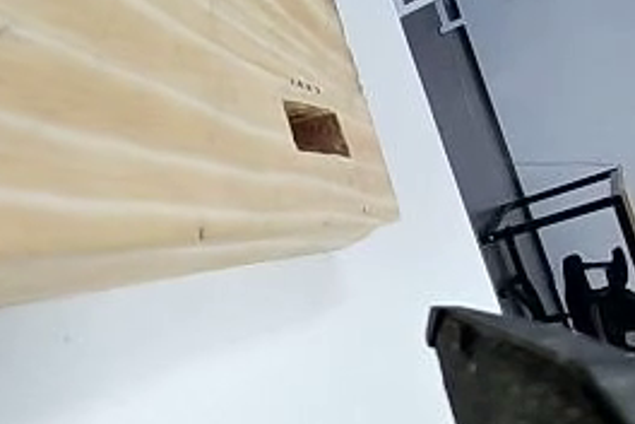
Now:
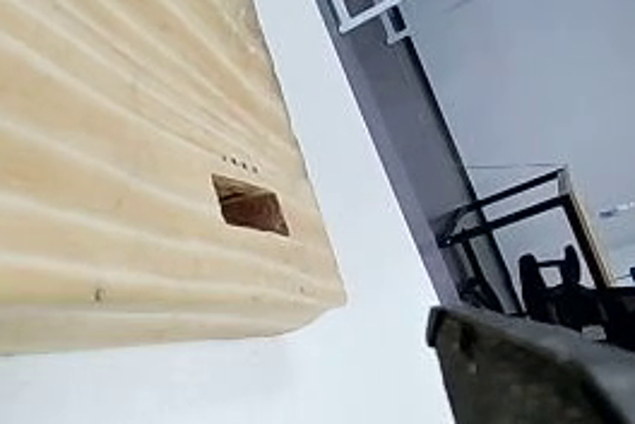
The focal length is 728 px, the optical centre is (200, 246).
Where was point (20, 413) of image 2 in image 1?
[95, 314]
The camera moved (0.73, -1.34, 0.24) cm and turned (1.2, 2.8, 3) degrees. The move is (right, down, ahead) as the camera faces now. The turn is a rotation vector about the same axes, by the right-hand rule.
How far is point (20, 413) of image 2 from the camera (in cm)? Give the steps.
Match in image 1: (95, 314)
Lens distortion: small
Corrected for the turn = (95, 314) rotated by (-1.2, -2.8, -3) degrees = (62, 336)
Shift in y = 336 - 413 = -77 px
Pixels from centre = 336 - 246 = 90 px
Depth = (focal length * move down - pixels from centre * move ahead) / shift = (728 * (-1.34) - 90 * 0.24) / (-77) = (-975.52 - 21.6) / (-77) = -997.12 / (-77) = 12.9 cm
